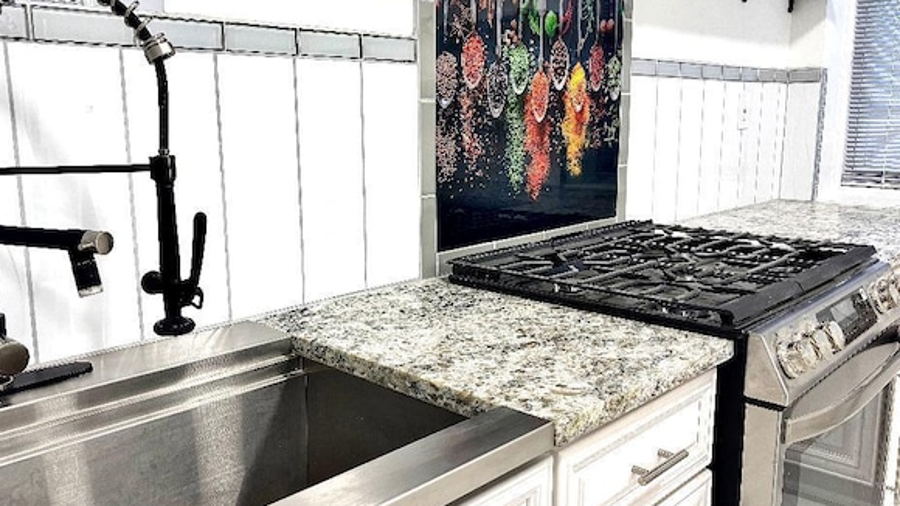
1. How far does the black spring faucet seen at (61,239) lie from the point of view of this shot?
About 115.7 cm from the camera.
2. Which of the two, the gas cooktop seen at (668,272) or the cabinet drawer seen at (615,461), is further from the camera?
The gas cooktop is more distant.
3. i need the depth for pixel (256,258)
I'd say 149.7 cm.
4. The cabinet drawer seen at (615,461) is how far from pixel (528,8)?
approx 93.0 cm
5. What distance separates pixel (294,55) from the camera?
Estimated at 150.3 cm.
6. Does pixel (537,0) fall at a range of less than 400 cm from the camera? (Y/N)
Y
